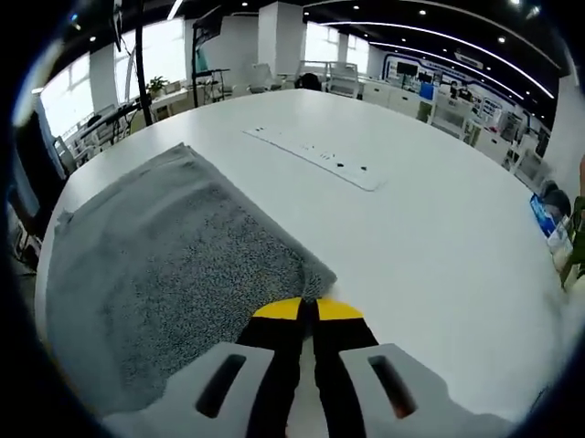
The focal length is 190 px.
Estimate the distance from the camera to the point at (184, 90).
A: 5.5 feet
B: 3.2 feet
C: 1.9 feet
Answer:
A
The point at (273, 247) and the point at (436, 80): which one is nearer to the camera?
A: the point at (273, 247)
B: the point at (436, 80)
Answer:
A
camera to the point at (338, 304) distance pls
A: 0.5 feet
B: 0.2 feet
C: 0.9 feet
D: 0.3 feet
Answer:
D
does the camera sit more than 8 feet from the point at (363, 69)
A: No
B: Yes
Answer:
B
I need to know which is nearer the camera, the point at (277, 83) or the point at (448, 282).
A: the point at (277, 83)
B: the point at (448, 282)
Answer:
B
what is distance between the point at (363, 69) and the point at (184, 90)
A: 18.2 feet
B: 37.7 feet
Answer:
A
